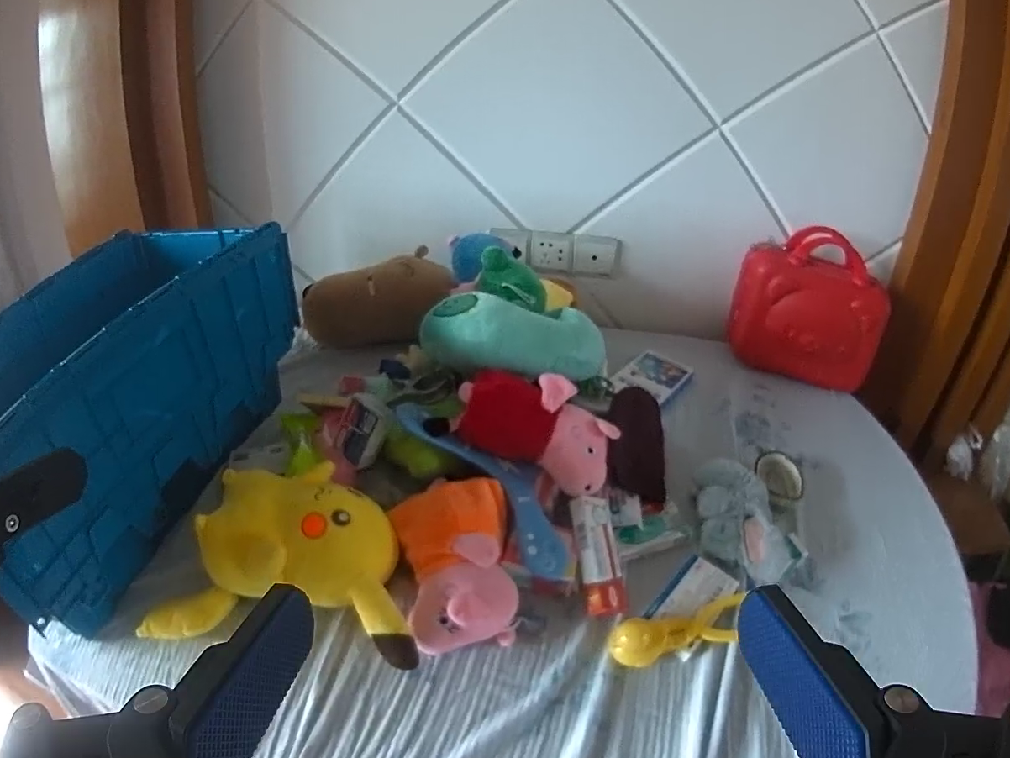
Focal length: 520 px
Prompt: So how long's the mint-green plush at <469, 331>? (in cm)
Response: 23.5

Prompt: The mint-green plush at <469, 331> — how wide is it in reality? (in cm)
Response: 8.2

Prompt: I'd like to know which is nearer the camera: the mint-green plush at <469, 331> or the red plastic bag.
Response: mint-green plush

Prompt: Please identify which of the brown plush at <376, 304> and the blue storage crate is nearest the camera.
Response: blue storage crate

